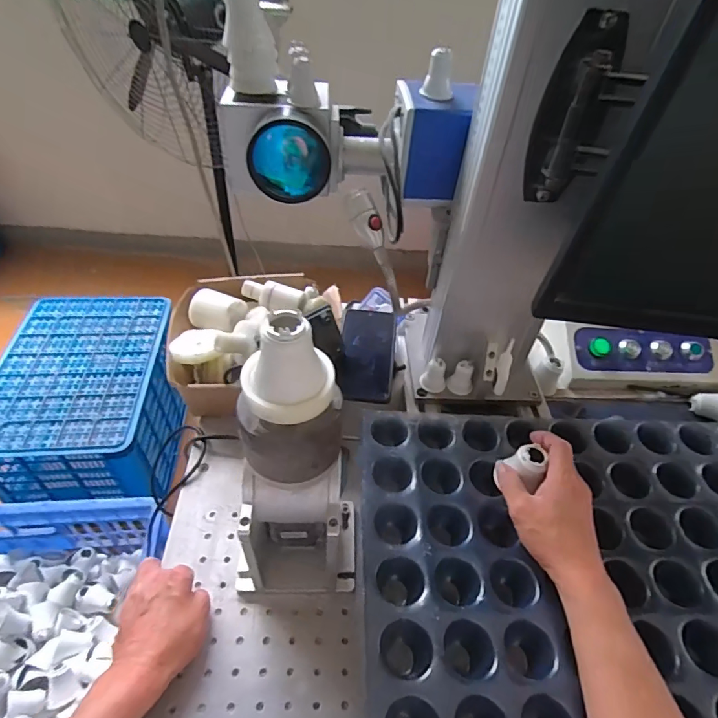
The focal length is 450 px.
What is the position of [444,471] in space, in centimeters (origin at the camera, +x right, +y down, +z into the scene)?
(9.4, 12.5, 50.3)

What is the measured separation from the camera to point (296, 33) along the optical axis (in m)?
1.63

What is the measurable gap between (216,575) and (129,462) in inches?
34.85

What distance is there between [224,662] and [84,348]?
1208 mm

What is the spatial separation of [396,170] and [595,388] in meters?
0.47

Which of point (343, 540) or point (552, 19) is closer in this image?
point (552, 19)

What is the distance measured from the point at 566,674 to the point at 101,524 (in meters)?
0.94

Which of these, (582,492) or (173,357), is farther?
(173,357)

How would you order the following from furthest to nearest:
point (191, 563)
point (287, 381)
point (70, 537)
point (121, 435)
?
point (121, 435) > point (70, 537) > point (191, 563) > point (287, 381)

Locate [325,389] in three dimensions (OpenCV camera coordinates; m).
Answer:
(-0.023, 0.021, 0.310)

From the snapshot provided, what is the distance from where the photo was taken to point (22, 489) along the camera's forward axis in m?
1.27

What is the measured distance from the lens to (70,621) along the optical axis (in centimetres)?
86.1

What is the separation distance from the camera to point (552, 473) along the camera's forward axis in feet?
1.44

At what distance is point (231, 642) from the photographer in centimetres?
42.8

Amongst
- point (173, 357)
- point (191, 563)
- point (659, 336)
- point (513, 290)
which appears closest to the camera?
point (191, 563)

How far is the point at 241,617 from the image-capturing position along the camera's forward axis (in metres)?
0.44

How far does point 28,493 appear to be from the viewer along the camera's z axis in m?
1.27

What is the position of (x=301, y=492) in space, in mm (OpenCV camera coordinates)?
(-47, 109, 370)

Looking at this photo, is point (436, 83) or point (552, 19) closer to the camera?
point (552, 19)

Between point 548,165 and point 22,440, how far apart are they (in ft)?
4.27

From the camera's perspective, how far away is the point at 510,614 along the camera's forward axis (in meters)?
0.41

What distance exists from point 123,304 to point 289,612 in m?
1.34

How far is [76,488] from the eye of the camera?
122.4cm
